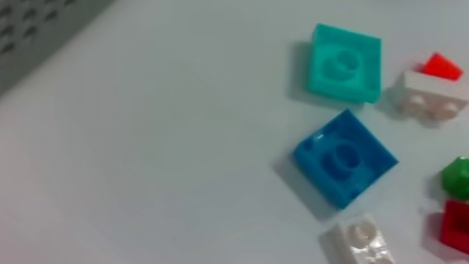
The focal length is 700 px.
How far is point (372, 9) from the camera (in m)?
0.352
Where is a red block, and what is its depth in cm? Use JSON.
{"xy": [439, 67], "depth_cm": 32.5}
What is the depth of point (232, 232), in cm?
27.4
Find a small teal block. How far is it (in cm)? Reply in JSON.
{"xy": [345, 56], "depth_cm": 32.0}
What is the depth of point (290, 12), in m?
0.338
